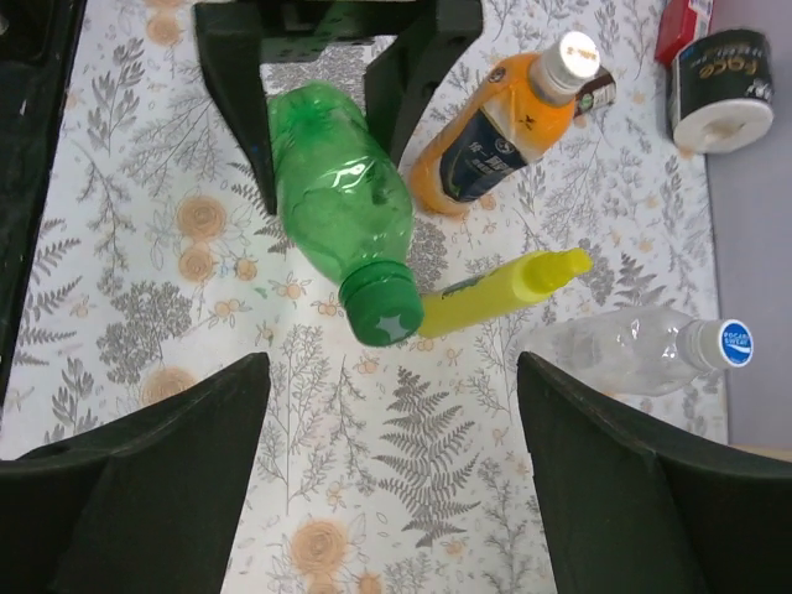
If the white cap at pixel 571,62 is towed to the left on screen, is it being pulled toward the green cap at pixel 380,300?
Yes.

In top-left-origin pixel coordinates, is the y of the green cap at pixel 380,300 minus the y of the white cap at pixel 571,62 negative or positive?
Positive.

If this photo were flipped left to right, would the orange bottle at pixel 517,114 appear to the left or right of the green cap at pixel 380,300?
Left.

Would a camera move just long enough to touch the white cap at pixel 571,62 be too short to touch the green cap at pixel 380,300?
No.

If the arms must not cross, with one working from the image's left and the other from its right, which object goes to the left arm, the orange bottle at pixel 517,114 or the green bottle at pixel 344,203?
The green bottle.

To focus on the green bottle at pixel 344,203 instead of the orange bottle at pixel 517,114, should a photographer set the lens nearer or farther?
Nearer.

